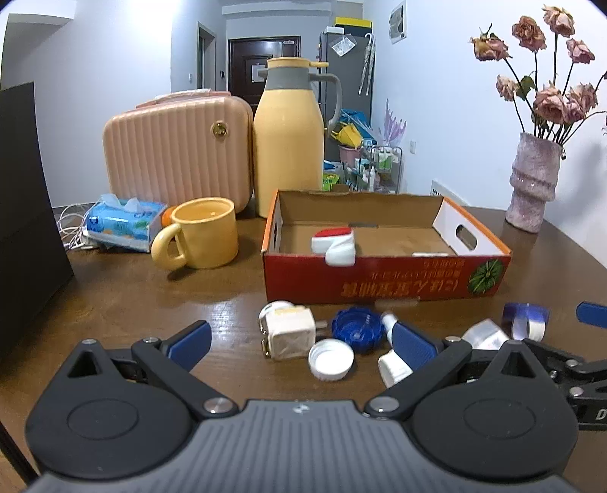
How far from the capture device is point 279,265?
0.993 feet

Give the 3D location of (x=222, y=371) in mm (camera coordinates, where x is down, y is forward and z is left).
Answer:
(113, 248, 77)

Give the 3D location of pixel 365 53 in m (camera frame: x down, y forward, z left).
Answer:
(-2.119, 2.406, -0.670)

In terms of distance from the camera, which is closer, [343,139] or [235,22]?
[343,139]

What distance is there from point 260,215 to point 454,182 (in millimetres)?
1175

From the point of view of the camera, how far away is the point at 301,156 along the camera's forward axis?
49.9cm

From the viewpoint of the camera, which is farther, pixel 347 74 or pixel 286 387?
pixel 347 74

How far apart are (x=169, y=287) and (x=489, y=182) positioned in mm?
1222

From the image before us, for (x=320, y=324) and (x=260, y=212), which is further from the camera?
(x=260, y=212)

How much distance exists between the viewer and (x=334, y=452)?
4.4 centimetres

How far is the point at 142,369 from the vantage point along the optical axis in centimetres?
7.8

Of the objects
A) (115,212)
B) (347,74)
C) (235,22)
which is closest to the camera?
(115,212)

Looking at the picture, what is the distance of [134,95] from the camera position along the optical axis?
2.091 metres

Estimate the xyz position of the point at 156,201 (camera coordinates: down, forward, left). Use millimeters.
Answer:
(-103, 508, 293)

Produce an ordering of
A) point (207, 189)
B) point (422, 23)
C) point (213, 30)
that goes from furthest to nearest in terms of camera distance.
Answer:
point (213, 30) > point (422, 23) > point (207, 189)

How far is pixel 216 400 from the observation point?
0.200 feet

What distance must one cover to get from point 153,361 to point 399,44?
252.3 cm

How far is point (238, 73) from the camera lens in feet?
12.803

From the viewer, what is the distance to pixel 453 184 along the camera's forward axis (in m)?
1.301

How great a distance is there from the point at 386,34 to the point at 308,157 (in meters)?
2.464

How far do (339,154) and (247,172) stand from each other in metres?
2.622

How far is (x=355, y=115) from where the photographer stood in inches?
95.97

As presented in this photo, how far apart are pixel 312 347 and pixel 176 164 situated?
1.369 feet
